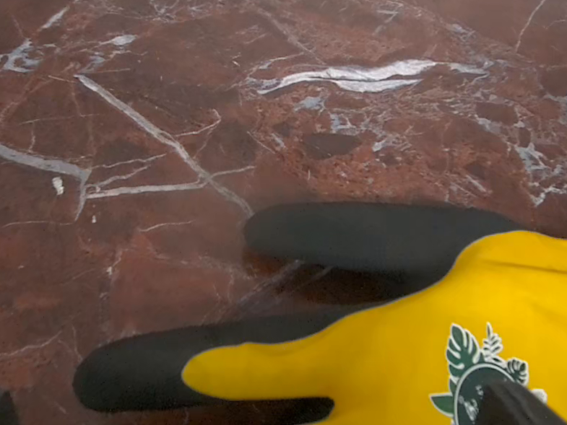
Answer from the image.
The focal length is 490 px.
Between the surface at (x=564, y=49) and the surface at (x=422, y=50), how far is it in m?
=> 0.083 meters
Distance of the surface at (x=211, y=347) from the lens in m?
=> 0.139 meters
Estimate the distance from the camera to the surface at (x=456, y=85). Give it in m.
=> 0.256 meters
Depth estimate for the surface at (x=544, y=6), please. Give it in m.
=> 0.299 meters
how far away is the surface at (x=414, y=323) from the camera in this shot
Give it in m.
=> 0.154 meters
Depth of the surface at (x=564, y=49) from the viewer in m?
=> 0.279 meters
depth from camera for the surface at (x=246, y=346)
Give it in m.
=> 0.142 meters
